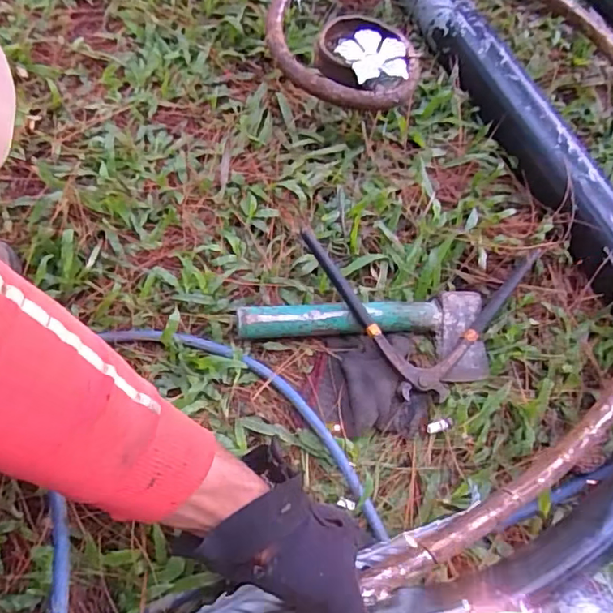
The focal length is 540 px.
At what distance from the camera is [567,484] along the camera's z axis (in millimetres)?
517

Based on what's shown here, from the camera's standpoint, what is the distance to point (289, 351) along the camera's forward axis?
0.556 m

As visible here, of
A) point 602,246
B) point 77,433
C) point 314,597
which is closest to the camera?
point 77,433

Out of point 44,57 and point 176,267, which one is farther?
point 44,57

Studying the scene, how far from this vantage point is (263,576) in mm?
344

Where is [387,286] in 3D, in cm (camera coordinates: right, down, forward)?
(8.9, -2.2, 59.2)

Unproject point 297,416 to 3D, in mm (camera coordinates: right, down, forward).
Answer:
(-9, 108, 525)

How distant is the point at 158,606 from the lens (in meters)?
0.438

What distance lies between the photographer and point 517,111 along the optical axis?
0.643 metres

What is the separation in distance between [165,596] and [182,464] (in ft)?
0.623

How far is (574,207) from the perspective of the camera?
1.988 feet

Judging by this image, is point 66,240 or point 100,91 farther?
point 100,91

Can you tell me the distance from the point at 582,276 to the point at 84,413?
554 mm

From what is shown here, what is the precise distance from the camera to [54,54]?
68.8 centimetres

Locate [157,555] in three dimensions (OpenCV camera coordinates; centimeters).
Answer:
(-12.8, 21.4, 46.1)

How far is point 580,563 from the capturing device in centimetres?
40.1

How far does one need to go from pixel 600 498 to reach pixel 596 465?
0.279ft

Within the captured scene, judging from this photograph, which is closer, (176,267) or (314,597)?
(314,597)

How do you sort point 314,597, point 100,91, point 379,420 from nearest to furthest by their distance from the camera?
point 314,597 < point 379,420 < point 100,91

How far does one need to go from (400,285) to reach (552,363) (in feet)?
0.572

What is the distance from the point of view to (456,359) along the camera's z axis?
21.58 inches

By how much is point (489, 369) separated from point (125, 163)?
18.42 inches

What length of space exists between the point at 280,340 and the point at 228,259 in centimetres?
10.9
